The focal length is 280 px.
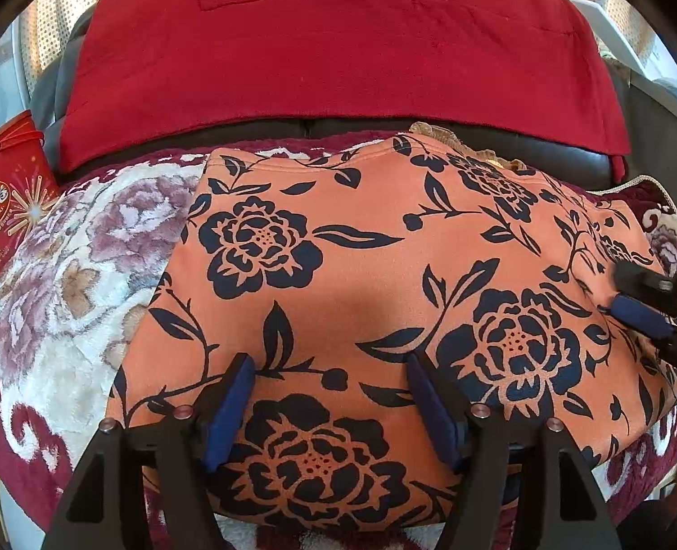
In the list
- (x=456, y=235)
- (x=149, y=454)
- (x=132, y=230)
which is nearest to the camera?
(x=149, y=454)

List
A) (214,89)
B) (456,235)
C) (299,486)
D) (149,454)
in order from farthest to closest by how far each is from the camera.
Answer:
1. (214,89)
2. (456,235)
3. (299,486)
4. (149,454)

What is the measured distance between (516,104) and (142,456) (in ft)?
1.854

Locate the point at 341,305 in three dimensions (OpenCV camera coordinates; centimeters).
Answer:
(0.2, 1.5, 13.7)

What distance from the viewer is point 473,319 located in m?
0.123

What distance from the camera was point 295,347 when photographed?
12.7 centimetres

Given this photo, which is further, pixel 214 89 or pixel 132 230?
pixel 214 89

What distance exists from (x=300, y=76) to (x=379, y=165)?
0.849 feet

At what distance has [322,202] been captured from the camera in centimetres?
18.3

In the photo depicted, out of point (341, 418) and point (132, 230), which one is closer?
point (341, 418)

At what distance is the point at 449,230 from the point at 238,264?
0.420ft

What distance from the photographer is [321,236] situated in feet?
0.541

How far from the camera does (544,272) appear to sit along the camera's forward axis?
14.0 cm

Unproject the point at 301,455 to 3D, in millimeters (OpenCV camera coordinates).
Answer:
(-14, 74, 96)

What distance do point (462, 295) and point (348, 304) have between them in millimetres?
59

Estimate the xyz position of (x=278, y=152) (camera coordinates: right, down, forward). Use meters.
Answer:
(-0.071, -0.149, 0.309)

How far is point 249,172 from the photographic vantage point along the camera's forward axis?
0.691 ft

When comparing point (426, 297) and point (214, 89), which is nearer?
point (426, 297)

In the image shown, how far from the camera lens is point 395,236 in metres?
0.159

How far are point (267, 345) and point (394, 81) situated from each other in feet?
1.299

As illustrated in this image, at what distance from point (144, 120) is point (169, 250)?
32.7 centimetres

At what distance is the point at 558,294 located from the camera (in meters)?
0.128

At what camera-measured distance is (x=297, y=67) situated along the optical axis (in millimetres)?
323
